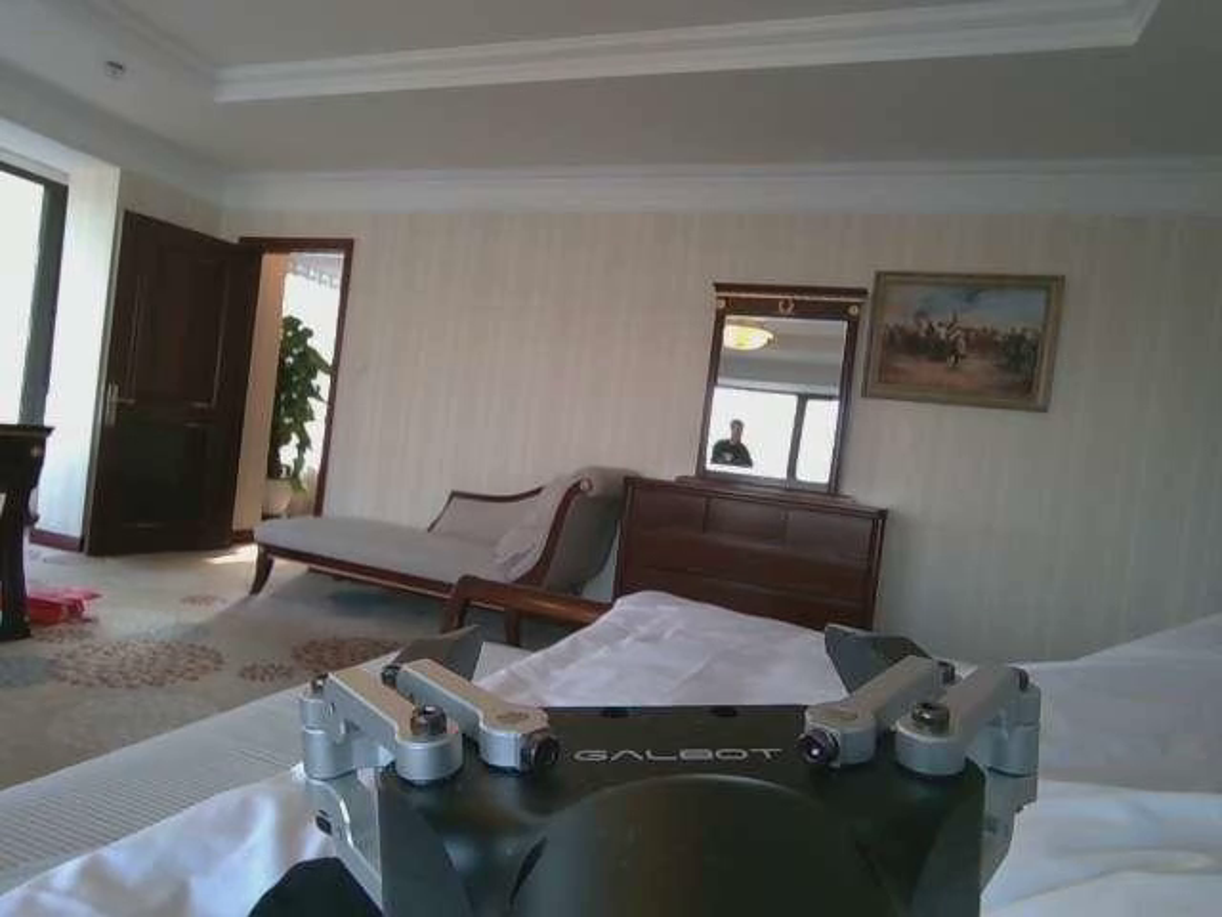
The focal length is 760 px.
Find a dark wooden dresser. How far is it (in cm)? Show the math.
Position in the image: (791, 554)
Endpoints: (622, 536), (878, 568)
Apparent size = sqrt((878 - 622)**2 + (568 - 536)**2) = 258 px
Physical size ~ 111.4 cm
Distance = focal length * physical size / apparent size = 760 * 111.4 / 258 = 328.2 cm
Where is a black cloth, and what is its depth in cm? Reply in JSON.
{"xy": [728, 453], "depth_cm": 375.0}
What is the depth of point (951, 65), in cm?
264.9
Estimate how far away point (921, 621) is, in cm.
345.3
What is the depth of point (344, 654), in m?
3.110
